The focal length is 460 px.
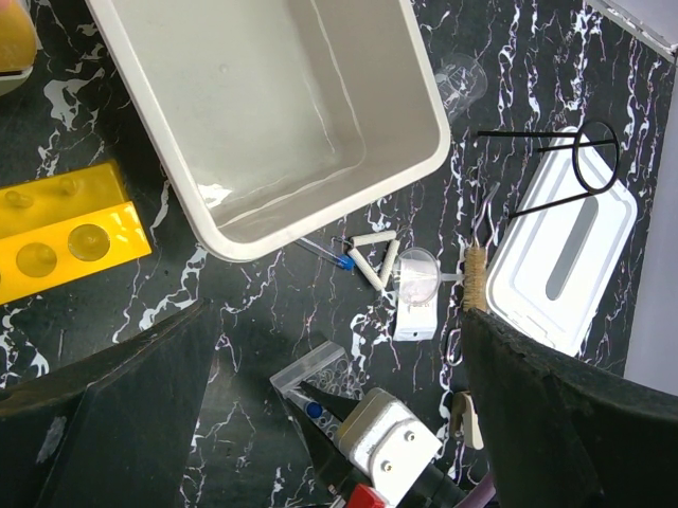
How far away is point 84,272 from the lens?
301mm

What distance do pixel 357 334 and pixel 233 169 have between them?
8.69 inches

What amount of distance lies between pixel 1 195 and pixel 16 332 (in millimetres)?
109

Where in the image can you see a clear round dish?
(417, 273)

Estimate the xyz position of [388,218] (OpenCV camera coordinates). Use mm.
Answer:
(56, -40, 517)

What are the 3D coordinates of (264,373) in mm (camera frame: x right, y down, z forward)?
(-75, 120, 460)

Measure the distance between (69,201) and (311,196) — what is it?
189 mm

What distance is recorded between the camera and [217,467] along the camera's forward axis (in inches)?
17.47

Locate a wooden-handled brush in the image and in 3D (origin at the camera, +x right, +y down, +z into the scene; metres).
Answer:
(475, 277), at (0.168, 0.029, 0.563)

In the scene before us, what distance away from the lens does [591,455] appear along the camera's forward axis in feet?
0.232

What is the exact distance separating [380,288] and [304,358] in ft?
0.367

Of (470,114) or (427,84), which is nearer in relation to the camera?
(427,84)

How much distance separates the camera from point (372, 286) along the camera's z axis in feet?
1.681

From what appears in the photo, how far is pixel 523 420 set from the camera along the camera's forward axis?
9.7 cm

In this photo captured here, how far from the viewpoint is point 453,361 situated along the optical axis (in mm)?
575

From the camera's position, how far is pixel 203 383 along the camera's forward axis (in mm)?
139

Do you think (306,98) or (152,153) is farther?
(306,98)

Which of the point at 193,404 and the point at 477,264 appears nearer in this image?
the point at 193,404

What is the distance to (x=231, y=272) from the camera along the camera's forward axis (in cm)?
43.9
